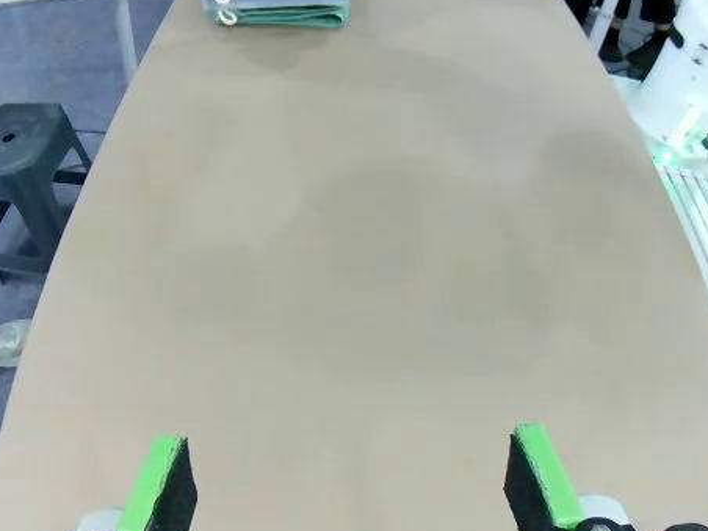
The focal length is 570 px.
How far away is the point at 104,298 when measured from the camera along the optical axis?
1.383 feet

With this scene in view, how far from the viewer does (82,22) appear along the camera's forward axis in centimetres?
233.1

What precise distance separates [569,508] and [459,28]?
72.8cm

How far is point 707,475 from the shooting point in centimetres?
36.6

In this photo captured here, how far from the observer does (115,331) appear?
1.326 feet

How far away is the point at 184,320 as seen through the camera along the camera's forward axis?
0.415 meters

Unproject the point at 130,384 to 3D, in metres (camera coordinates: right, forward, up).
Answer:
(-0.160, 0.380, -0.084)

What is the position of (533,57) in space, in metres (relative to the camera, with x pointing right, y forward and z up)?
(0.237, 0.695, 0.277)

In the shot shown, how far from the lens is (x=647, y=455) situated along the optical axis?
377mm

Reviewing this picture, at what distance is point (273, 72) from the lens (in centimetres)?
61.8

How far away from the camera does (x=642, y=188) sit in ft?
1.833

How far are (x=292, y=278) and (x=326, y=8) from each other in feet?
1.339

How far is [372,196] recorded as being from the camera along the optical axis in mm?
509

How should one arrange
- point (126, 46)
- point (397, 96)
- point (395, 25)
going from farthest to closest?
point (126, 46) → point (395, 25) → point (397, 96)

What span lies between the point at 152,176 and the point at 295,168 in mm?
134

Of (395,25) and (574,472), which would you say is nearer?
(574,472)

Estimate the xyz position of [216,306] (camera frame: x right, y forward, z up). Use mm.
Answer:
(-105, 425, -31)

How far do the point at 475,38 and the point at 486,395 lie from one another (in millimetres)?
506

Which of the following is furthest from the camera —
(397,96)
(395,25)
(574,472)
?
(395,25)

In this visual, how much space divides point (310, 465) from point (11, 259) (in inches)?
54.74

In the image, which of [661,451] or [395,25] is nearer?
[661,451]

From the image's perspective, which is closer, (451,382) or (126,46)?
(451,382)

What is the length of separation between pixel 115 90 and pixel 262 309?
193.5 centimetres
